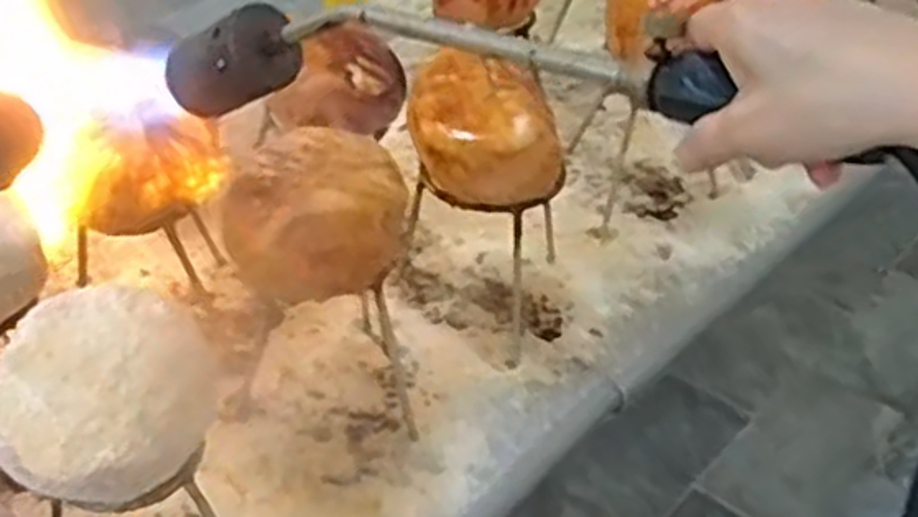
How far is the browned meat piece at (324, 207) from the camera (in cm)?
70.5
